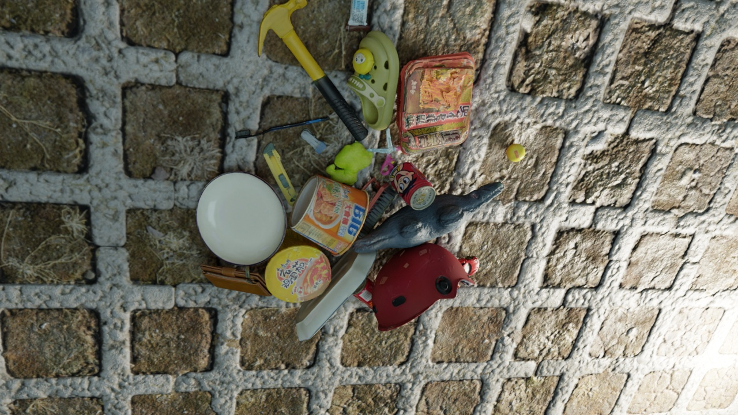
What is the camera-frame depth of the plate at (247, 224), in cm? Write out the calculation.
Opposite edges: (241, 172), (241, 265)
Actual span across the view ≈ 18.7 cm
Apparent span = 265 − 172 = 93 px
Focal length ≈ 530 px
Depth = focal length × actual span ÷ apparent span = 530 × 18.7 ÷ 93 = 106.6 cm
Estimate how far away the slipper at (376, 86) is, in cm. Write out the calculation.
Opposite edges: (382, 32), (366, 124)
Actual span across the view ≈ 17.6 cm
Apparent span = √((382 − 366)² + (124 − 32)²) = 93 px
Depth = focal length × actual span ÷ apparent span = 530 × 17.6 ÷ 93 = 100.3 cm
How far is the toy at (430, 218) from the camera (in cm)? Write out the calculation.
Opposite edges: (354, 242), (497, 195)
Actual span across the view ≈ 32.3 cm
Apparent span = √((497 − 354)² + (242 − 195)²) = 151 px
Depth = focal length × actual span ÷ apparent span = 530 × 32.3 ÷ 151 = 113.4 cm
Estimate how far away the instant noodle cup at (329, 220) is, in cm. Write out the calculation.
Opposite edges: (361, 190), (332, 255)
Actual span across the view ≈ 14.4 cm
Apparent span = √((361 − 332)² + (255 − 190)²) = 71 px
Depth = focal length × actual span ÷ apparent span = 530 × 14.4 ÷ 71 = 107.5 cm
